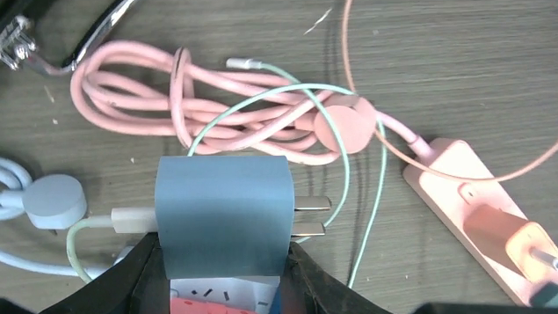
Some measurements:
1. Which side of centre would the plug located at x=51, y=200 appear on in a copy of this photo wrongly mirrored left-to-right twice, right or left?
left
2. After rotating the image 180 degrees, does the plug appear to the left of the pink power strip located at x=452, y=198?
no
3. Is the pink power strip's pixel x-coordinate greater than half the image width?
yes
